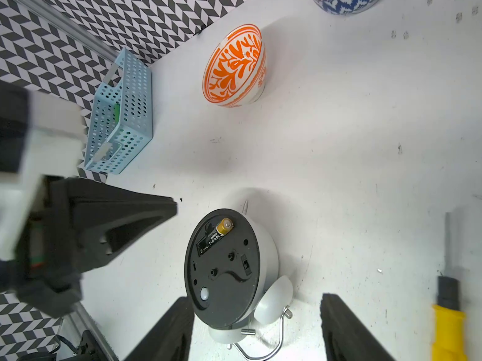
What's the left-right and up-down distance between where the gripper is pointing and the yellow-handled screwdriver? 13.6 centimeters right, 6.9 centimeters down
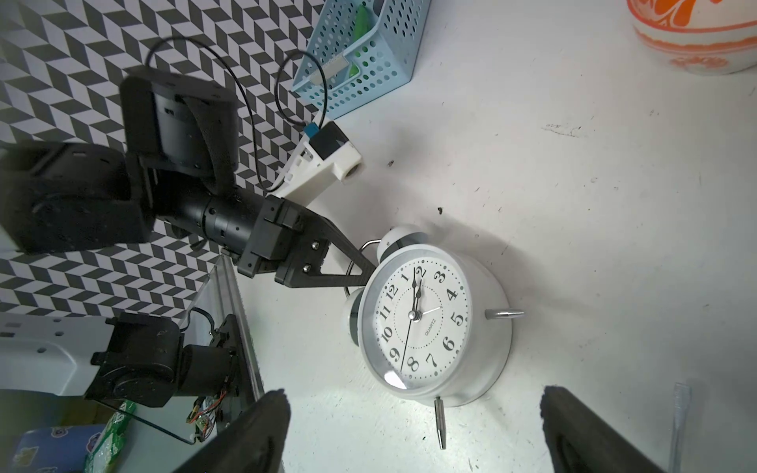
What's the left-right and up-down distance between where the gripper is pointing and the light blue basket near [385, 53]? 2.3 centimeters left, 14.4 centimeters up
